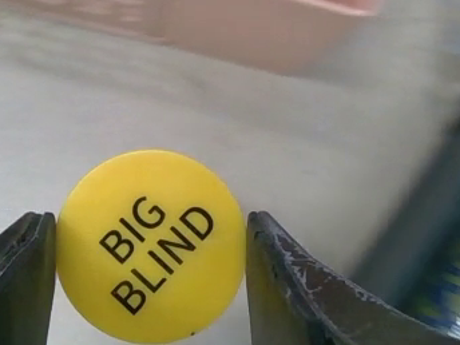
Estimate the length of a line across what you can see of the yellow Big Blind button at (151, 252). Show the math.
Physical span: about 4.8 cm
Edge pixels: (151, 150), (151, 342)
Span in the image = 342 - 150 = 192 px
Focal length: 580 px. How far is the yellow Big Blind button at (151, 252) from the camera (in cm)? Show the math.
Distance = focal length * physical span / span in the image = 580 * 4.8 / 192 = 14.5 cm
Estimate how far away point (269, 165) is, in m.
0.28
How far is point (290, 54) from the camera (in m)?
0.25
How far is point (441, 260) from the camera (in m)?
0.23
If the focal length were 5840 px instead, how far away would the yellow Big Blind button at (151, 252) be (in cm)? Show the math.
Distance = focal length * physical span / span in the image = 5840 * 4.8 / 192 = 146.0 cm
